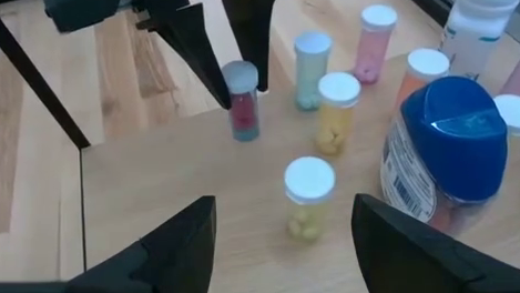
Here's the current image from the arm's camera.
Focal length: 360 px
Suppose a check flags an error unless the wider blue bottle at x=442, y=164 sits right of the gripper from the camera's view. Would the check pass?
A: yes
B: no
A
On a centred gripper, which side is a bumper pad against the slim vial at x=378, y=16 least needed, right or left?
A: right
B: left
B
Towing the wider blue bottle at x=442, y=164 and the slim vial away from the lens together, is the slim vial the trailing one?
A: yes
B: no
B
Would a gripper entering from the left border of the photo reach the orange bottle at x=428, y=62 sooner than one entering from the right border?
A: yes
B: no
B
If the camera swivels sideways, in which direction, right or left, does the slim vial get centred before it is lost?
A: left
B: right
B
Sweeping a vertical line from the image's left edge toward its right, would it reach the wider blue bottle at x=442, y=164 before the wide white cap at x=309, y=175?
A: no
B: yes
A
